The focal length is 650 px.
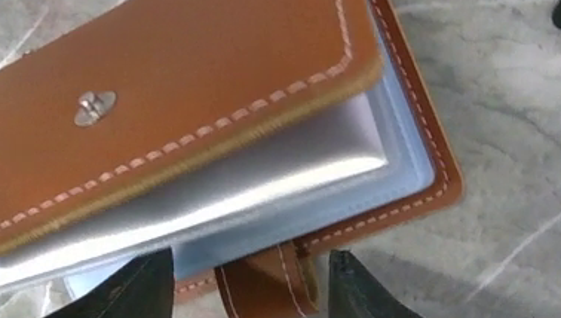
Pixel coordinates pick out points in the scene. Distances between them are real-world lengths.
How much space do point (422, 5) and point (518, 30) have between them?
0.02 metres

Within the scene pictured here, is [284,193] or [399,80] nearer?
[284,193]

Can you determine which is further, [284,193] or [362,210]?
[362,210]

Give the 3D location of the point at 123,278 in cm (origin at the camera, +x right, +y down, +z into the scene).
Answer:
(-2.9, 2.2, 11.9)

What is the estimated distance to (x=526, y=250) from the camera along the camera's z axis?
0.15 meters

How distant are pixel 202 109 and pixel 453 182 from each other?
7.6 cm

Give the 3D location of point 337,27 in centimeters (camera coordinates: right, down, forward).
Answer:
(0.8, -1.8, 9.1)

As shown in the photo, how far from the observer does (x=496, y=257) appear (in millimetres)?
152

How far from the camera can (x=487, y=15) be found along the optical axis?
14.7 cm

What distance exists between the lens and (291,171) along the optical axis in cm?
11.2

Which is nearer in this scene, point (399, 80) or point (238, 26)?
point (238, 26)

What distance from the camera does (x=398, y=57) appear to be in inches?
5.83

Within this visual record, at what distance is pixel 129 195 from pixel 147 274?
0.04m

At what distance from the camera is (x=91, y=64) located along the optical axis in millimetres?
132

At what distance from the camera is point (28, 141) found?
0.389 ft

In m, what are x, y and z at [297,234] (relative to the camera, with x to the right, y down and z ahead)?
(0.004, 0.017, 0.148)

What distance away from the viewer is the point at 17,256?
12.4 centimetres

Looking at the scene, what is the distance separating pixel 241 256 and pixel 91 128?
56 millimetres

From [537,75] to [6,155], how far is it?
0.371ft

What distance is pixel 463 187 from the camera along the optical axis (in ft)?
0.50
